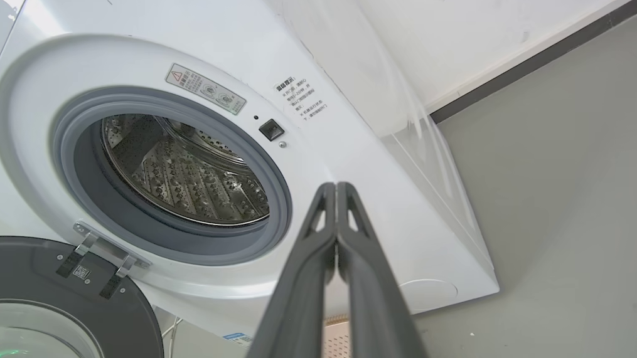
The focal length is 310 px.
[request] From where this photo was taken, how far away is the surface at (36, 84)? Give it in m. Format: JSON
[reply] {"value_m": 0.353}
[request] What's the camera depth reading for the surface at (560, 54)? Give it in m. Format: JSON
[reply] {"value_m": 0.776}
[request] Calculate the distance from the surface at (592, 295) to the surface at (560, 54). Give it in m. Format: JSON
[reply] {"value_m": 0.649}
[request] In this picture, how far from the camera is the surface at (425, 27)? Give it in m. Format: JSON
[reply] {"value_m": 0.790}
